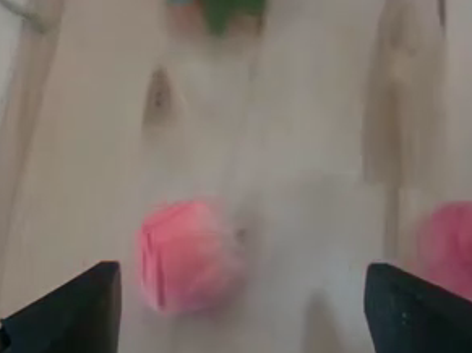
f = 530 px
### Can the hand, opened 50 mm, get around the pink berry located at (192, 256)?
Yes

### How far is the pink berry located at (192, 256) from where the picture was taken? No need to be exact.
About 5 in.

